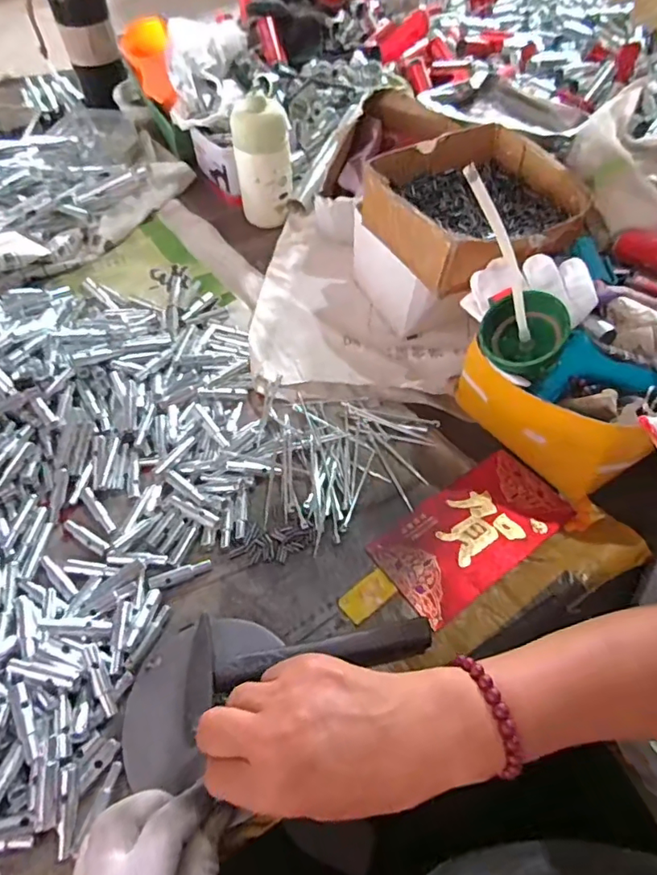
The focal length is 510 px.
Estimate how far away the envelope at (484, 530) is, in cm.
43.8
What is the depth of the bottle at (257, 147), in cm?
63.4
